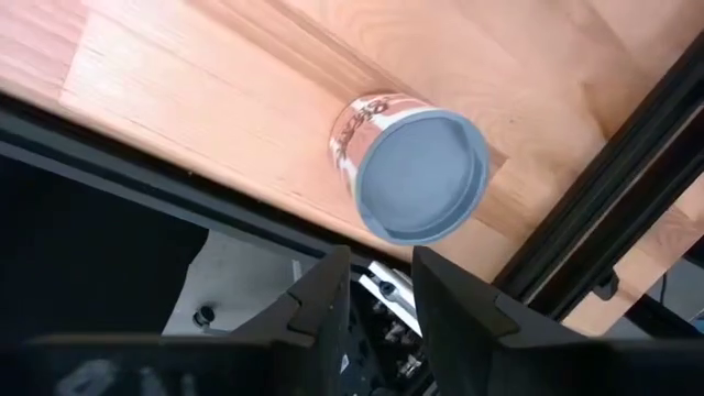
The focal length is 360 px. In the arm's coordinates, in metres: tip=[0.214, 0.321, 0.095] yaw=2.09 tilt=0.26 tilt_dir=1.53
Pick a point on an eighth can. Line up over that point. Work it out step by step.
Eighth can: at (413, 169)
Where the gripper would land: (351, 188)
Offset right in the picture ≈ 0.027 m
Offset up in the picture ≈ 0.007 m
Picture right, in the arm's axes = (cos(yaw), sin(yaw)) = (cos(2.09), sin(2.09)) = (-0.496, 0.868)
Picture up, in the arm's axes = (-sin(yaw), cos(yaw)) = (-0.868, -0.496)
Move = offset right × picture right + offset up × picture up = 0.027 × (-0.496, 0.868) + 0.007 × (-0.868, -0.496) = (-0.019, 0.020) m
Goal = tip + move = (0.214, 0.321) + (-0.019, 0.020) = (0.195, 0.341) m
Length of the move = √((-0.019)² + 0.020²) = 0.028 m
Lined up before the move (within 0.02 m)? 0.028 ≥ 0.02, so no
